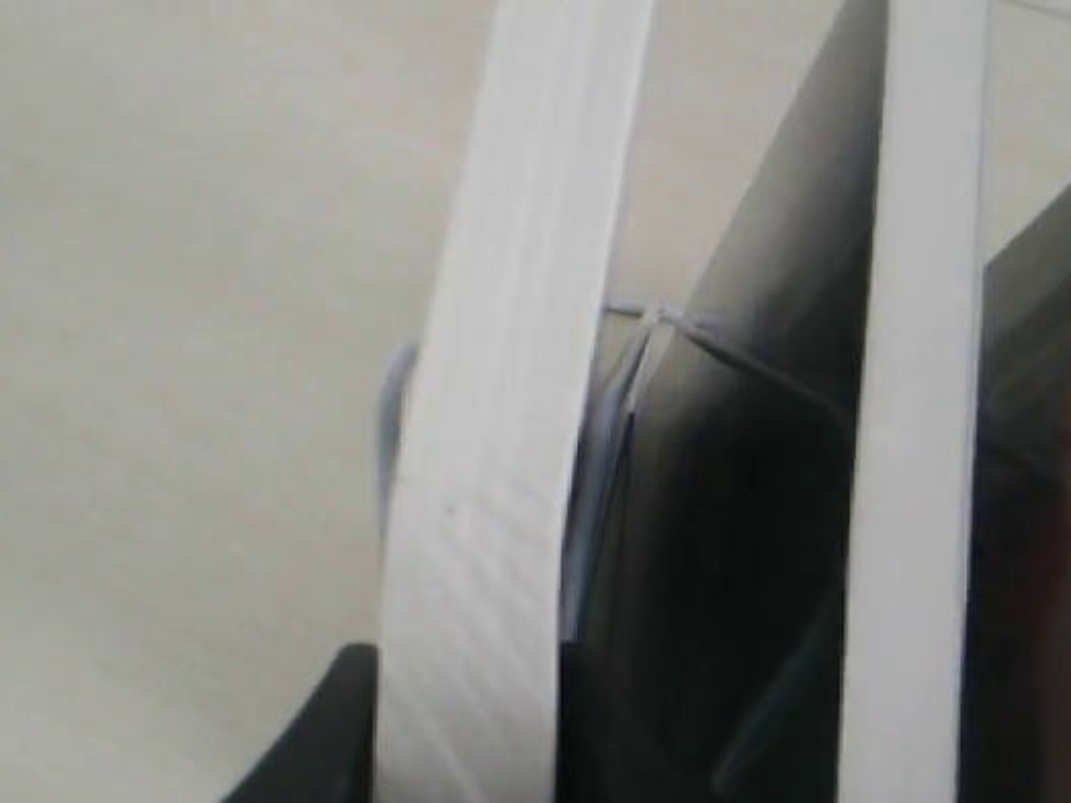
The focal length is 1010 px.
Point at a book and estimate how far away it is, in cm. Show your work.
Pixel: (515, 308)
Edges: (394, 478), (567, 498)
Size in the image = √((567 - 394)² + (498 - 478)²) = 174 px
True size ≈ 1.6 cm
Distance from the camera = focal length × true size / size in the image = 1010 × 1.6 / 174 = 9.3 cm
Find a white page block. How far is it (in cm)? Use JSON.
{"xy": [484, 513], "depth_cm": 9.2}
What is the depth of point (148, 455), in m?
0.330
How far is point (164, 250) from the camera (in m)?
0.352
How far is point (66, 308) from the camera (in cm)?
34.9
